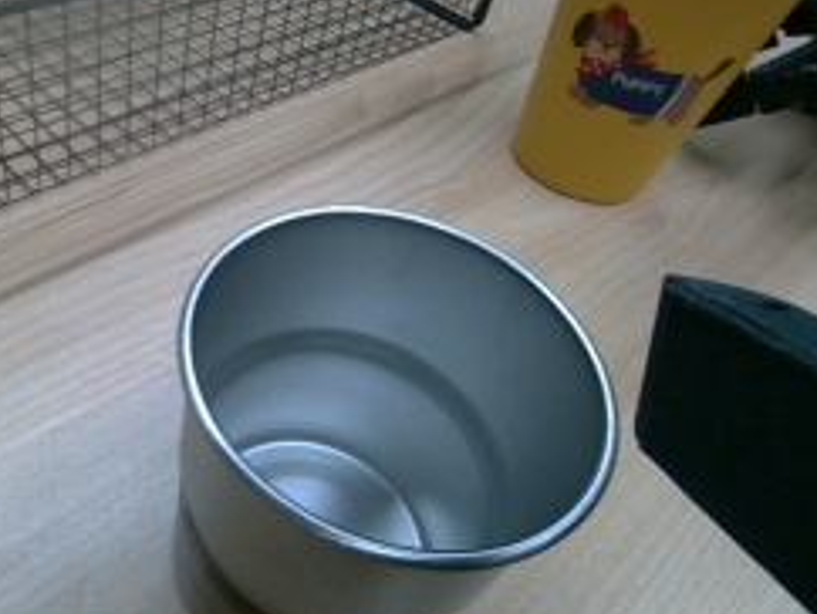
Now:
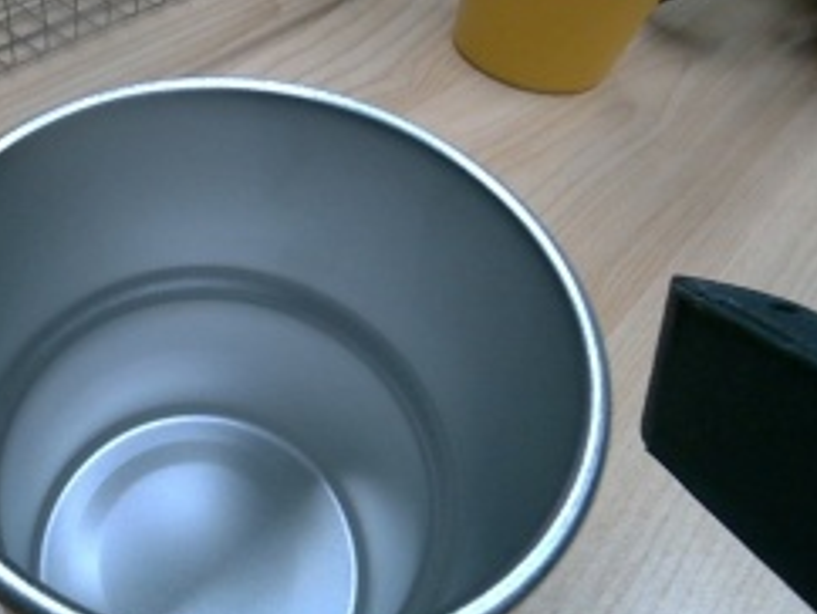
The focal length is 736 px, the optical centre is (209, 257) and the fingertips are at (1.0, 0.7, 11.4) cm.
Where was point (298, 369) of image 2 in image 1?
[393, 414]
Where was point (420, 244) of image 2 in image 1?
[495, 325]
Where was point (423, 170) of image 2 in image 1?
[502, 275]
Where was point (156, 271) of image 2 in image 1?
[306, 330]
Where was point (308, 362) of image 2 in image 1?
[401, 409]
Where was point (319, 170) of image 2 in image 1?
[427, 267]
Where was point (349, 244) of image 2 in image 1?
[443, 320]
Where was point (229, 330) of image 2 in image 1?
[347, 379]
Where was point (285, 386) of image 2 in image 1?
[381, 426]
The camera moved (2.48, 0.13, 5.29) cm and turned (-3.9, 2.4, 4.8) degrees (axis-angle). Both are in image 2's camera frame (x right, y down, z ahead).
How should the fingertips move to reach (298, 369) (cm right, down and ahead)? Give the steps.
Same point in image 1: (393, 414)
Lens distortion: small
Without the rotation = (393, 414) rotated by (3.9, -2.4, -4.8) degrees = (369, 347)
Parallax in x = 369 − 298 = 71 px
Pixels from centre = 369 − 209 = 160 px
Depth = (focal length × move right − pixels from centre × move ahead) ÷ parallax = (736 × 2.48 − 160 × 5.29) ÷ 71 = (1825.28 − 846.4) ÷ 71 = 978.88 ÷ 71 = 13.8 cm
Right of the camera = (x − centre x) × depth ÷ focal length = (298 − 209) × 13.8 ÷ 736 = 1.7 cm
Down from the camera = (y − centre y) × depth ÷ focal length = (369 − 257) × 13.8 ÷ 736 = 2.1 cm
From the fingertips = (right, down, depth) − fingertips = (1.7, 2.1, 13.8) − (1.0, 0.7, 11.4) = (0.7, 1.4, 2.4) cm
Would closing now pinch that exact spot? no
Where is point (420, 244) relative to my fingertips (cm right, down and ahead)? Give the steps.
Same point in image 1: (495, 325)
Lens distortion: small
Without the rotation = (495, 325) rotated by (3.9, -2.4, -4.8) degrees = (462, 252)
Parallax in x = 462 − 420 = 42 px
Pixels from centre = 462 − 209 = 253 px
Depth = (focal length × move right − pixels from centre × move ahead) ÷ parallax = (736 × 2.48 − 253 × 5.29) ÷ 42 = (1825.28 − 1338.37) ÷ 42 = 486.91 ÷ 42 = 11.6 cm
Right of the camera = (x − centre x) × depth ÷ focal length = (420 − 209) × 11.6 ÷ 736 = 3.3 cm
Down from the camera = (y − centre y) × depth ÷ focal length = (244 − 257) × 11.6 ÷ 736 = -0.2 cm
From the fingertips = (right, down, depth) − fingertips = (3.3, -0.2, 11.6) − (1.0, 0.7, 11.4) = (2.3, -0.9, 0.2) cm
Would closing now pinch that exact spot? maybe
